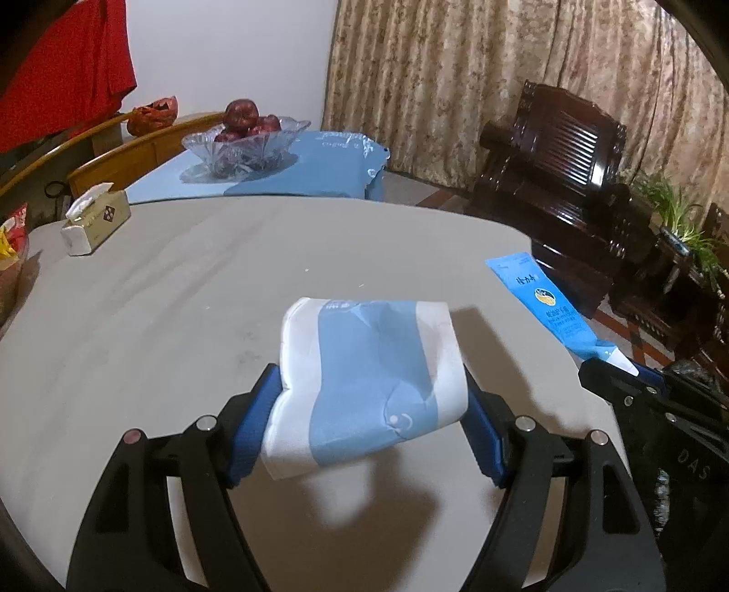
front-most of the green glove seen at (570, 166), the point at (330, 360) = not in the image
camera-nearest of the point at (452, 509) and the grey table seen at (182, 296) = the point at (452, 509)
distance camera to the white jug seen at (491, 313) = not in view
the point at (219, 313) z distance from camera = 21.7 centimeters
